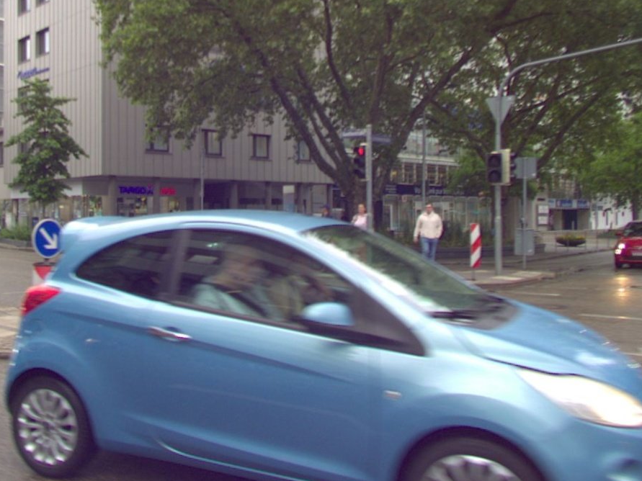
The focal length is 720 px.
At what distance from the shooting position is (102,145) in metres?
36.8

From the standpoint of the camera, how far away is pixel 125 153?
124ft

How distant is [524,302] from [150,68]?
19457mm

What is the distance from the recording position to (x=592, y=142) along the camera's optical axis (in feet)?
146

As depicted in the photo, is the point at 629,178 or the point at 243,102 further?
the point at 629,178

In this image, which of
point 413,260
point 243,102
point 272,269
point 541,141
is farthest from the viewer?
point 541,141

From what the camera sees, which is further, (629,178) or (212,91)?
(629,178)

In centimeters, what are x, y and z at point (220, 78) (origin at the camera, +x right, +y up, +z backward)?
(-421, 662, -2960)

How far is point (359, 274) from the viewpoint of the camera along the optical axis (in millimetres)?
3311

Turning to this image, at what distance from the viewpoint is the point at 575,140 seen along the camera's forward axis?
44124 millimetres

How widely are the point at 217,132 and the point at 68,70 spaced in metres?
9.46

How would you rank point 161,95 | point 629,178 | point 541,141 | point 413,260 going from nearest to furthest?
point 413,260
point 161,95
point 541,141
point 629,178

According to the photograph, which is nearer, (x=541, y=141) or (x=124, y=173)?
(x=124, y=173)

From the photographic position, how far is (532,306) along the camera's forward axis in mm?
3939

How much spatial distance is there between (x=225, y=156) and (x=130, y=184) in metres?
6.02

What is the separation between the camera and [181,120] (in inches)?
1324

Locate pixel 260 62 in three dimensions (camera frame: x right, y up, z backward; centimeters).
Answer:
(-258, 729, -2994)

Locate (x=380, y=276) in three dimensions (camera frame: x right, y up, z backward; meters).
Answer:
(0.31, -0.19, -4.05)

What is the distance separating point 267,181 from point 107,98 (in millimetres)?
12568

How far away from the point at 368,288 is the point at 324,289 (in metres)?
0.70

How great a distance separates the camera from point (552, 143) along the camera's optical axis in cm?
4224

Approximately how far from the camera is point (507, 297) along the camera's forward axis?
409cm

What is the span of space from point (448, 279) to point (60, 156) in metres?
26.8
